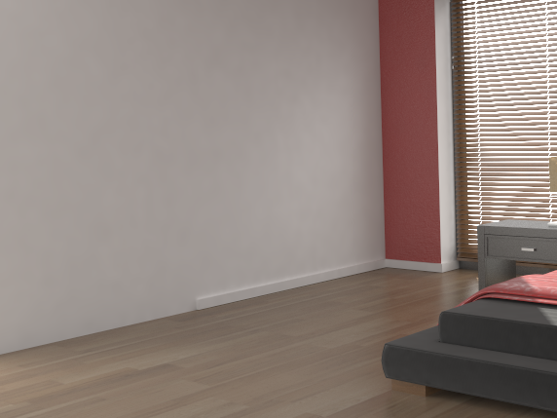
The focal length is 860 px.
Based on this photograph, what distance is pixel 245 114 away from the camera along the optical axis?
17.9 feet

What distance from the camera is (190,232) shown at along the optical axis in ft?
16.9

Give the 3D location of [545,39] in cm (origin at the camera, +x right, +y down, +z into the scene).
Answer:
(180, -114, 572)

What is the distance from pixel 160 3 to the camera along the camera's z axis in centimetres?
493

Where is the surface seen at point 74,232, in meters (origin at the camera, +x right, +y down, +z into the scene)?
(-1.07, 0.12, 4.58)

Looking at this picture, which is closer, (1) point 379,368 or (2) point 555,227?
(1) point 379,368

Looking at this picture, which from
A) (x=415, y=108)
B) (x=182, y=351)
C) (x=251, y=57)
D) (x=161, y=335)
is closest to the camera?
(x=182, y=351)

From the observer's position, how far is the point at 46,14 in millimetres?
4405

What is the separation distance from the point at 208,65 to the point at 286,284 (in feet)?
5.07

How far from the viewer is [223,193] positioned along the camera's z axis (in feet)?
17.5

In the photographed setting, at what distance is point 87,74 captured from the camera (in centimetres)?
459

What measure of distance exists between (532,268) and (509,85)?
1.28 m

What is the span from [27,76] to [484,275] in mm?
2951

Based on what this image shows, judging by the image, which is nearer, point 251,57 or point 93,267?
point 93,267

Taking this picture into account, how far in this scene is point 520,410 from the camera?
3149 millimetres

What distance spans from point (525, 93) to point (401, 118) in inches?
37.1

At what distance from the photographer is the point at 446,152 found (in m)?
6.25

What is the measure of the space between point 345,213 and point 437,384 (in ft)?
9.82

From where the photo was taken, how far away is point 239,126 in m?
5.41

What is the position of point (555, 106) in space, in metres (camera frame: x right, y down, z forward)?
(1.86, -0.69, 5.72)

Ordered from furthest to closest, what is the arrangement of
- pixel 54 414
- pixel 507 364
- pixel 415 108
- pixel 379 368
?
pixel 415 108
pixel 379 368
pixel 54 414
pixel 507 364

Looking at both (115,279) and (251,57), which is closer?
(115,279)

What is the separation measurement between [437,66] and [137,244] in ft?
8.54
